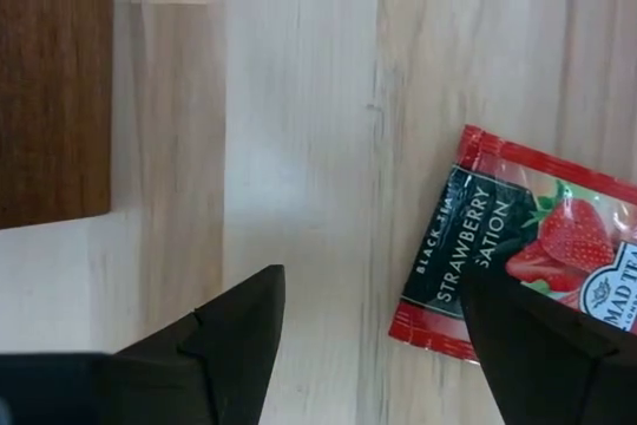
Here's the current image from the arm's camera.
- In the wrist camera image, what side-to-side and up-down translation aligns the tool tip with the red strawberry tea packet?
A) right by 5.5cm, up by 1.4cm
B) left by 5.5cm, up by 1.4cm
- A) right by 5.5cm, up by 1.4cm
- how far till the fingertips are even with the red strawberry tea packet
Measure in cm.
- 0.6cm
